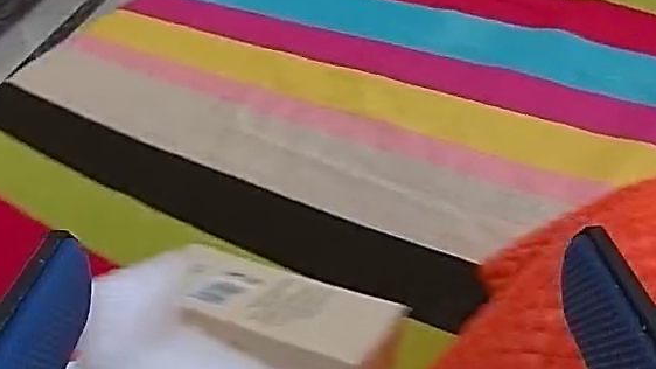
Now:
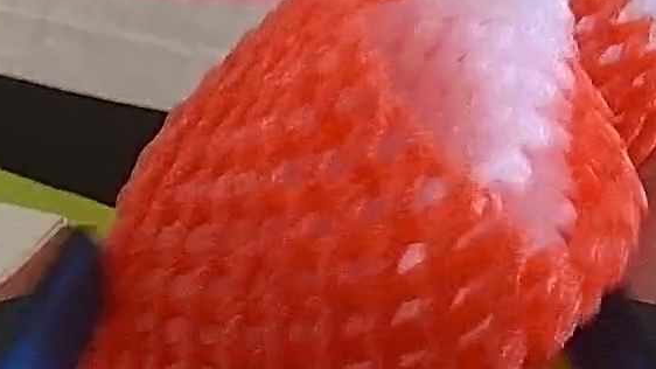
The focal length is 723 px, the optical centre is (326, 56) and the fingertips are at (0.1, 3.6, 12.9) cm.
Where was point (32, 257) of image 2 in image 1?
[386, 330]
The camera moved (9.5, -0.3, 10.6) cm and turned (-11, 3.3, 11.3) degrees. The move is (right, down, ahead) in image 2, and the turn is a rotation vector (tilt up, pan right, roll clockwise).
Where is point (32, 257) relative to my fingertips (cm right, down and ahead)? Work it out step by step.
In image 1: (386, 330)
Lens distortion: too large to triangulate
Estimated depth ≈ 15.6 cm
Right of the camera ≈ -7.0 cm
Down from the camera ≈ 4.7 cm
Offset = (right, down, depth) - fingertips = (-7.0, 4.7, 15.6) - (0.1, 3.6, 12.9) = (-7.1, 1.1, 2.7) cm
Would closing now pinch that exact spot? no
